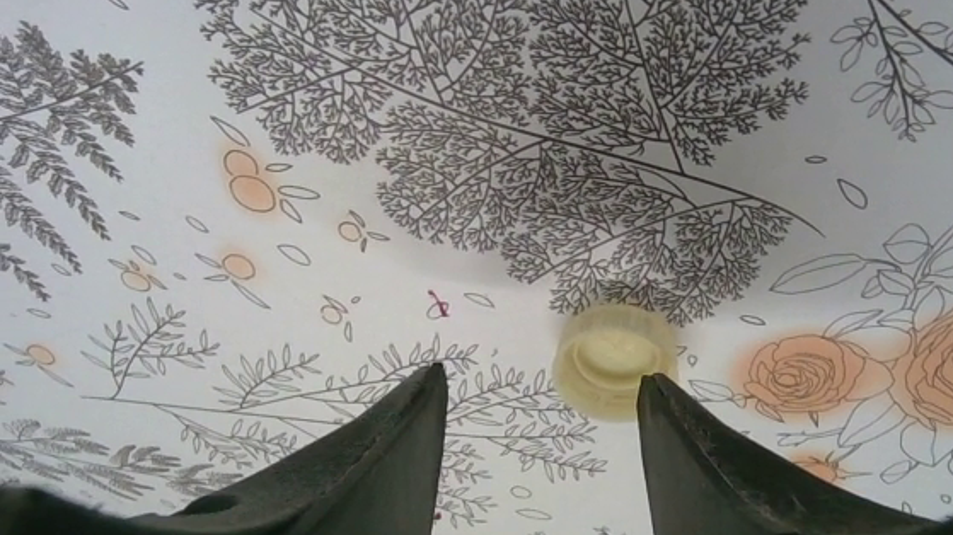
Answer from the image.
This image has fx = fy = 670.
In the left-right direction, how far is the pale whitish cap at (611, 343) from the fingers? Use mm. Tell me briefly. Answer: Probably 17 mm to the right.
Compute the depth of the pale whitish cap at (611, 343) in camera coordinates. Use mm. Tell me briefly. Answer: It's about 166 mm away.
